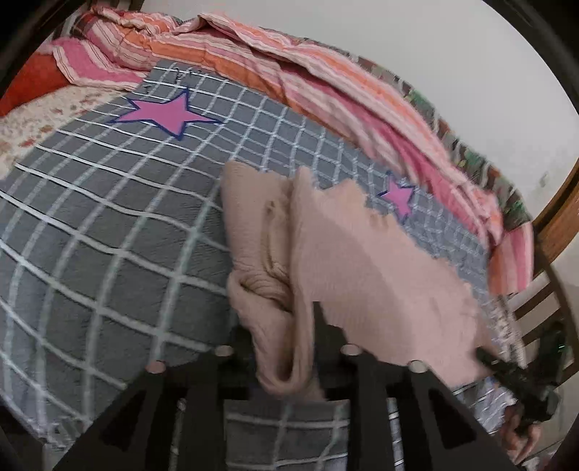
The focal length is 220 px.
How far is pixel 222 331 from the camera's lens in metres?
0.127

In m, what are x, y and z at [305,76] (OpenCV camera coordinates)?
(0.038, -0.350, 0.344)

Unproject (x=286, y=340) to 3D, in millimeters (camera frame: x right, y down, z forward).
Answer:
(0, 43, 102)

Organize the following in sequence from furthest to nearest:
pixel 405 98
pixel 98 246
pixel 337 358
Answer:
pixel 405 98
pixel 98 246
pixel 337 358

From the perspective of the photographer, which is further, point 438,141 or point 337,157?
point 438,141

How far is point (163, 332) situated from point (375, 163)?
0.470 m

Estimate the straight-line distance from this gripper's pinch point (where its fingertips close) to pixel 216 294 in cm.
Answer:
4.6

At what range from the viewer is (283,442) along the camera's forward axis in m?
0.100

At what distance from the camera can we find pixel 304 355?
0.296ft

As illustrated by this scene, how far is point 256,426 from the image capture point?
101 mm

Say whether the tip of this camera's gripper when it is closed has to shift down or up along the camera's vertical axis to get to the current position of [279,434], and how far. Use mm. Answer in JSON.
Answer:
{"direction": "down", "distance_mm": 76}

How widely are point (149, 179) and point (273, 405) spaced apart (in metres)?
0.201

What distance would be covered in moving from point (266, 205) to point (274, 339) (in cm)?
9.1

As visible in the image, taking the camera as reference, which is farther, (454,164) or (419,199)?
(454,164)

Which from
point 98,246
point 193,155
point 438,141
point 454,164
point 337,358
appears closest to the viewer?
point 337,358

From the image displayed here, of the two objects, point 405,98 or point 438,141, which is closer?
point 405,98

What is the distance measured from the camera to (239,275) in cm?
12.0

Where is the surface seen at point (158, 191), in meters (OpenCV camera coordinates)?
(-0.108, -0.051, 0.161)

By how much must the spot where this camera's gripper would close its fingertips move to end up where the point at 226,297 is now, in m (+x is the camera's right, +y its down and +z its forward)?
(-0.039, -0.005, 0.009)

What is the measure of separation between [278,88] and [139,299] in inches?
16.92

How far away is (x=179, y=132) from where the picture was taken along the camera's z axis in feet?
0.771

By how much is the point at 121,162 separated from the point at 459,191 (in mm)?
708

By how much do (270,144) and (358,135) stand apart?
0.199 meters

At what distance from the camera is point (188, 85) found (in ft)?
0.966

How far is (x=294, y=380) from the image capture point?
86mm

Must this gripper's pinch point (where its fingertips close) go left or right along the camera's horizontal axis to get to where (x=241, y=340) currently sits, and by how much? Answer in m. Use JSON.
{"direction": "left", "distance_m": 0.019}

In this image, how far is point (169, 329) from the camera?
0.111 meters
